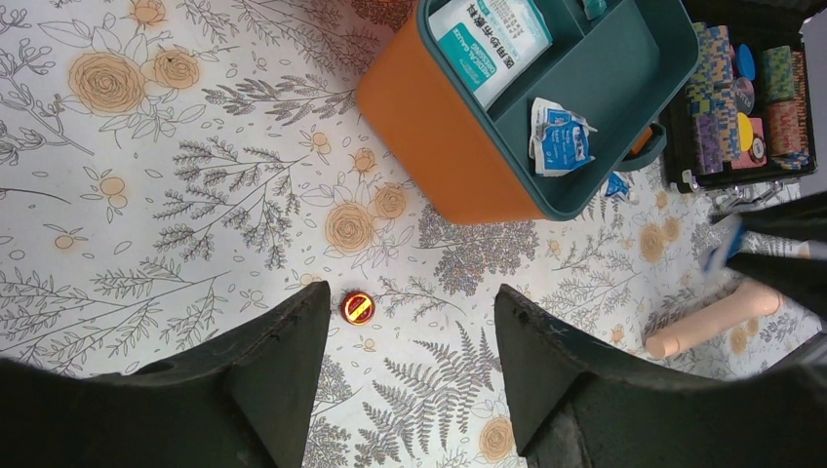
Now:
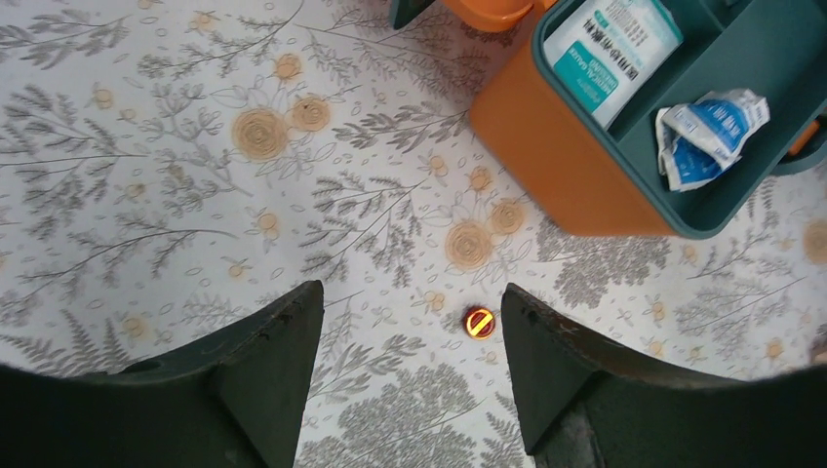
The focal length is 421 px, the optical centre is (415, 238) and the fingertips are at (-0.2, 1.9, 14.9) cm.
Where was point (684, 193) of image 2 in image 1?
[548, 178]
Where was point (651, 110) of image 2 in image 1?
[525, 97]
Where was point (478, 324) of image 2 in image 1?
[356, 309]
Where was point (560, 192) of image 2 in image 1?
[441, 177]
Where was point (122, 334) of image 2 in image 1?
out of view
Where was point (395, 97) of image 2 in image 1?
[277, 64]
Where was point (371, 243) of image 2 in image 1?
[242, 219]
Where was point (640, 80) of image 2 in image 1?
[515, 70]
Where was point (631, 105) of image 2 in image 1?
[508, 93]
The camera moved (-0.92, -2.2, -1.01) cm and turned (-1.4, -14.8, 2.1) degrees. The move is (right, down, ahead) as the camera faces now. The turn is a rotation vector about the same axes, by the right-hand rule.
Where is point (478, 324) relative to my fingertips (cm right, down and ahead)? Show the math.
Match in image 1: (356, 309)
Lens distortion: small
Without the rotation = (356, 309) rotated by (1.4, 14.8, -2.1) degrees = (468, 298)
Disparity in y = 298 − 324 = -26 px
Pixels from centre = 298 − 238 = 60 px
Depth = (focal length × move down − pixels from centre × move ahead) ÷ disparity = (421 × (-2.2) − 60 × (-1.01)) ÷ (-26) = (-926.2 − (-60.6)) ÷ (-26) = -865.6 ÷ (-26) = 33.3 cm
Right of the camera = (x − centre x) × depth ÷ focal length = (478 − 415) × 33.3 ÷ 421 = 5.0 cm
Down from the camera = (y − centre y) × depth ÷ focal length = (324 − 238) × 33.3 ÷ 421 = 6.8 cm
Offset = (right, down, depth) − fingertips = (5.0, 6.8, 33.3) − (-0.2, 1.9, 14.9) = (5.2, 4.9, 18.4) cm
Between the fingers? no
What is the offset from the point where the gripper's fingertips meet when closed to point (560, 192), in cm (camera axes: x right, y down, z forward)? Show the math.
Match in image 1: (441, 177)
Lens distortion: small
Without the rotation = (441, 177) rotated by (1.4, 14.8, -2.1) degrees = (552, 160)
Disparity in y = 160 − 192 = -32 px
Pixels from centre = 160 − 238 = -78 px
Depth = (focal length × move down − pixels from centre × move ahead) ÷ disparity = (421 × (-2.2) − (-78) × (-1.01)) ÷ (-32) = (-926.2 − 78.78) ÷ (-32) = -1004.98 ÷ (-32) = 31.4 cm
Right of the camera = (x − centre x) × depth ÷ focal length = (560 − 415) × 31.4 ÷ 421 = 10.8 cm
Down from the camera = (y − centre y) × depth ÷ focal length = (192 − 238) × 31.4 ÷ 421 = -3.4 cm
Offset = (right, down, depth) − fingertips = (10.8, -3.4, 31.4) − (-0.2, 1.9, 14.9) = (11.0, -5.3, 16.5) cm
Between the fingers? no
